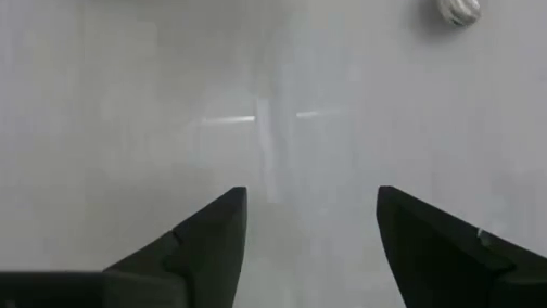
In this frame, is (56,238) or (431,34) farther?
(431,34)

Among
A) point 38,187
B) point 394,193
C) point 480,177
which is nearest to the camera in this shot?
point 394,193

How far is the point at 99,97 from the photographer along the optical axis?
0.581ft

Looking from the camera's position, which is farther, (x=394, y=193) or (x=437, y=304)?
(x=394, y=193)

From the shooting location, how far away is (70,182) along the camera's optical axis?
17.1 cm

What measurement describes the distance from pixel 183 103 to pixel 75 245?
0.283 feet

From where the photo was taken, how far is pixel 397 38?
0.222 meters

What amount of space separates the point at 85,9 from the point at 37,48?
0.031 m

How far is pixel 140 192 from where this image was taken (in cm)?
17.8

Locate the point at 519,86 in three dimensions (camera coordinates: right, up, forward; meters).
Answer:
(0.174, 0.048, 0.241)

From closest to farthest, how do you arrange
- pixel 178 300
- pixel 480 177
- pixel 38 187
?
1. pixel 178 300
2. pixel 38 187
3. pixel 480 177

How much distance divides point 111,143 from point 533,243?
26.8 cm

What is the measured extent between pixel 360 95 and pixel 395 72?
0.030 metres

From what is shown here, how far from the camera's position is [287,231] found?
0.194 m

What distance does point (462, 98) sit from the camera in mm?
229

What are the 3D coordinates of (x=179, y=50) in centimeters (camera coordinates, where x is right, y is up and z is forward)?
(-5.1, 5.6, 18.9)

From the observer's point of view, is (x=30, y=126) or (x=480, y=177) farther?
(x=480, y=177)

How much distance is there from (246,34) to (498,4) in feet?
0.615

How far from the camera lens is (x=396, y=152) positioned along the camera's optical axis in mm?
214

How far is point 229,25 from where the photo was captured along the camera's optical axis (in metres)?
0.197

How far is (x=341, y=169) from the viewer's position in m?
0.204

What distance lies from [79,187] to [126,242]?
0.035 meters

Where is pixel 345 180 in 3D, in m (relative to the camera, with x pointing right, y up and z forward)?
(0.042, -0.015, 0.204)
